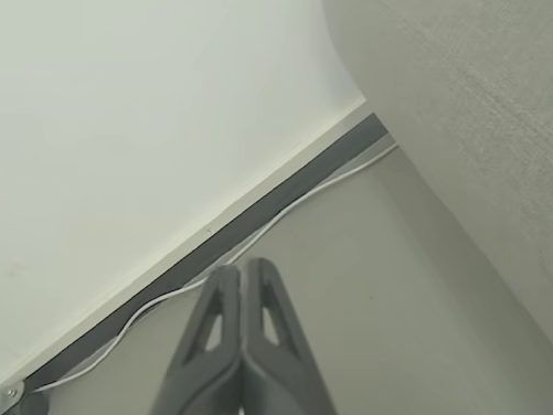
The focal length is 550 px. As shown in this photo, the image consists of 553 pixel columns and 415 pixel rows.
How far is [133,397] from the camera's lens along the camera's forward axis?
2.653ft

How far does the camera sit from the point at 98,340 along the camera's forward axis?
92.3 cm

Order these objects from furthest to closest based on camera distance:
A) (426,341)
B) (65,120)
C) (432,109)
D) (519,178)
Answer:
1. (65,120)
2. (426,341)
3. (432,109)
4. (519,178)

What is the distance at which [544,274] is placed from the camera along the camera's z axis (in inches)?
9.70

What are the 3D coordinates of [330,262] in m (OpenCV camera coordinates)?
(0.070, 0.072, 0.729)

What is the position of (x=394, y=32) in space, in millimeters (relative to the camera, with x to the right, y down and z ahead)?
(71, -107, 342)

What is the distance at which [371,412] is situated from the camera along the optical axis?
570mm

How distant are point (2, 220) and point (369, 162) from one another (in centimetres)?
52.5

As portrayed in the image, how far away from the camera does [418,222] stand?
677 millimetres

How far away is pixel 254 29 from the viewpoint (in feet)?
2.193

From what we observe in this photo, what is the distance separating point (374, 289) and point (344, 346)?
0.251 feet

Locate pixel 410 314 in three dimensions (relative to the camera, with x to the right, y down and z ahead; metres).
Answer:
(0.146, 0.118, 0.611)

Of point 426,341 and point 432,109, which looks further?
point 426,341

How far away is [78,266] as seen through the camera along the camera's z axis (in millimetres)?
828

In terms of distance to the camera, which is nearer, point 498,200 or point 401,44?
point 498,200

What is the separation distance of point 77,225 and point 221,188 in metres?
0.217

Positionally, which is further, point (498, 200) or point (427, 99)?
point (427, 99)

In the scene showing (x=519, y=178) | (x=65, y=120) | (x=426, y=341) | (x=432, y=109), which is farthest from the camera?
(x=65, y=120)

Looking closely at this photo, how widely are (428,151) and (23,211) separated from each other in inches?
23.53

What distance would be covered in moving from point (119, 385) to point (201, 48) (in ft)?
1.768

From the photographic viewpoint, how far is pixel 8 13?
0.580 metres

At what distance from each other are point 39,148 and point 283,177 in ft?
1.113

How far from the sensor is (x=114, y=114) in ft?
2.253
